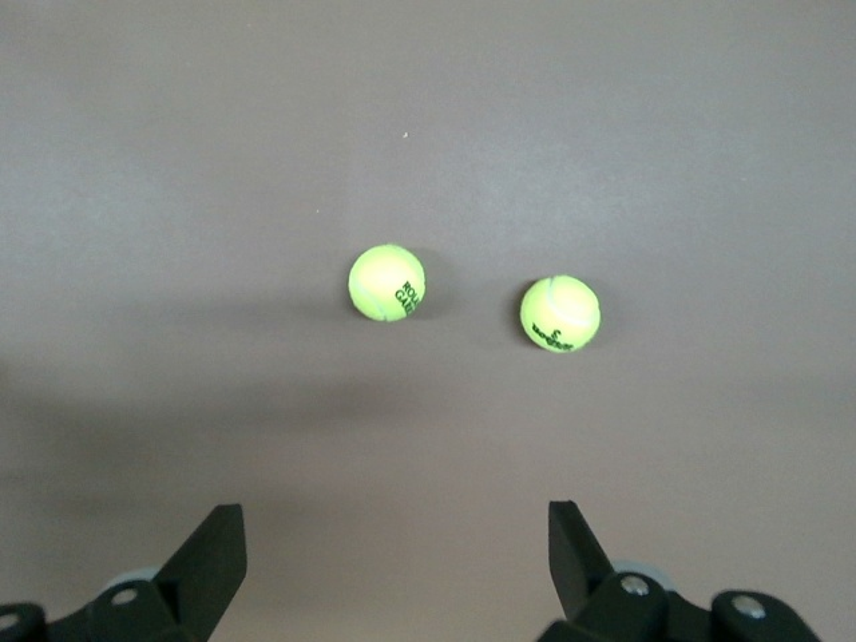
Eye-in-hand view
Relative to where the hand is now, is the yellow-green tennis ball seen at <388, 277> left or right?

Left

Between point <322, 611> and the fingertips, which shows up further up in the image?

The fingertips

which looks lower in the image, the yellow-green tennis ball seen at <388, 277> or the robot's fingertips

The robot's fingertips

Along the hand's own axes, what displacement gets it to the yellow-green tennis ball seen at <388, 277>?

Left: 2.2 centimeters; up: 6.6 centimeters; forward: 28.0 centimeters

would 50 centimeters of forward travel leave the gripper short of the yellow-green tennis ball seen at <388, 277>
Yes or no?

No

